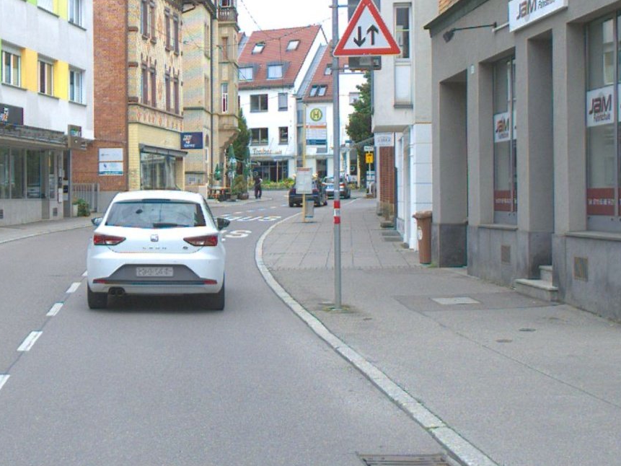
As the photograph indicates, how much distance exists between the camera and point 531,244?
52.2ft

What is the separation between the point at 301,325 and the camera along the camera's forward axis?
13134 mm

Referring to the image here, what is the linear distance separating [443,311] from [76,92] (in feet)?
115

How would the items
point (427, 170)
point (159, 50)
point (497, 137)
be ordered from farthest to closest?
point (159, 50) → point (427, 170) → point (497, 137)

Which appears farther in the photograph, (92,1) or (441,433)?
(92,1)

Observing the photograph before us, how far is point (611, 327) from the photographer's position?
1235 centimetres

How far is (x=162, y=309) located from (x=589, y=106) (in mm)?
5672

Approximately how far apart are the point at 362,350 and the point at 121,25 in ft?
153

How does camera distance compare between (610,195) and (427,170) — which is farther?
(427,170)

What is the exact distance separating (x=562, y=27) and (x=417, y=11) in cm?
1117

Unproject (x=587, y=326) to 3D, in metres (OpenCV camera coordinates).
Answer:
(2.81, 0.90, 12.35)

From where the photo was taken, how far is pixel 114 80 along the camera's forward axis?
182 ft

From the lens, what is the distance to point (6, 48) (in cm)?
3839

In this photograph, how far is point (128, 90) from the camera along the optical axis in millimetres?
55464

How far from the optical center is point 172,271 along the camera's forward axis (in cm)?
1357

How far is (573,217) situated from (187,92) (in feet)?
192

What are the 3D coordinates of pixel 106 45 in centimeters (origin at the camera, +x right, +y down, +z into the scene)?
(-988, -864, 5557)

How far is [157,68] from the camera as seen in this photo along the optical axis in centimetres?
5964

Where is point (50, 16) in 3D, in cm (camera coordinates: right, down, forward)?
(-972, -773, 4258)

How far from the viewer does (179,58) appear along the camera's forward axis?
64.8m

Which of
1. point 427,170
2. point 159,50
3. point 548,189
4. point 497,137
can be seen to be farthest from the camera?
point 159,50

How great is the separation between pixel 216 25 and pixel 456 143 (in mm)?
56681

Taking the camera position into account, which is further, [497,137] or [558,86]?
[497,137]
